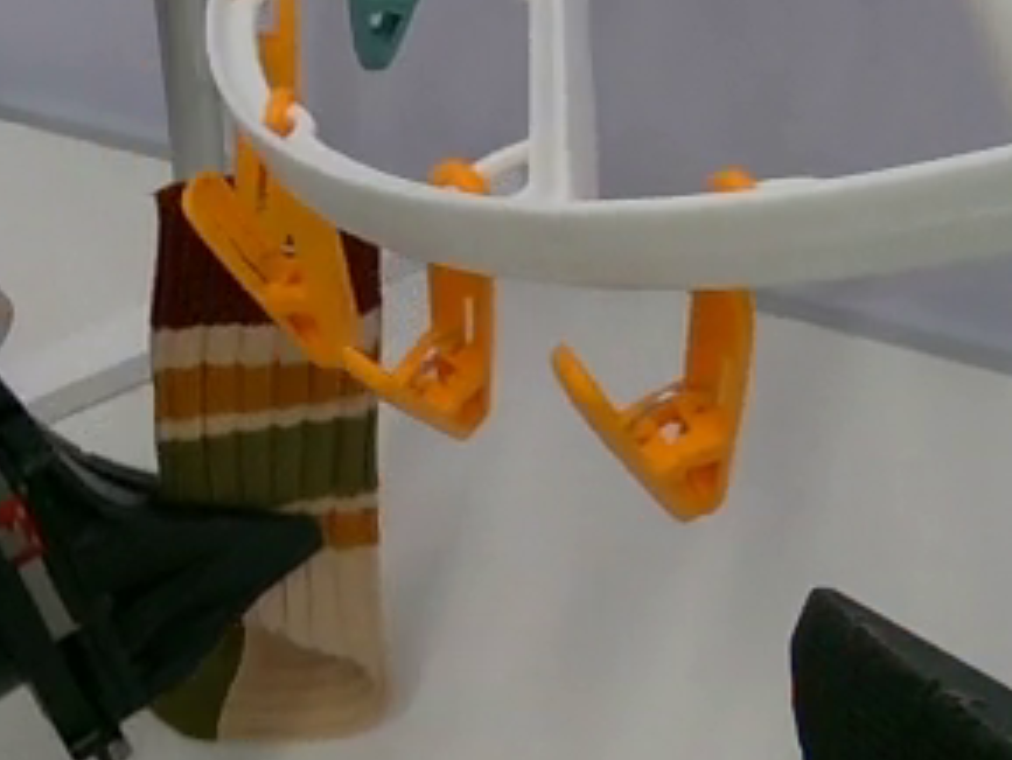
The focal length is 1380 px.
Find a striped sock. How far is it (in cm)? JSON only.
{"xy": [264, 425], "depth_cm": 40.2}
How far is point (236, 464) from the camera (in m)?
0.408
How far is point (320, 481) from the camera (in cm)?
42.1
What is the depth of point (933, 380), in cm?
64.8
